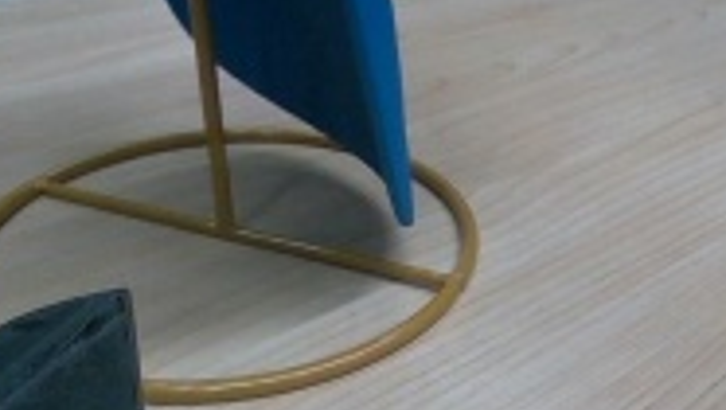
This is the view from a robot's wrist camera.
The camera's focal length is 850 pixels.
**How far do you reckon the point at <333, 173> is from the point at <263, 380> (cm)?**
12.4

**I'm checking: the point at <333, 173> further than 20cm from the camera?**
Yes

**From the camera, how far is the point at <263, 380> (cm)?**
21.2

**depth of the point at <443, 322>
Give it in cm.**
23.8

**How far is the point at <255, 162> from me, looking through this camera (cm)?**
33.2

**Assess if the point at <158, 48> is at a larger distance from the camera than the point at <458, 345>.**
Yes

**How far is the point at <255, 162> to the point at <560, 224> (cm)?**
11.9

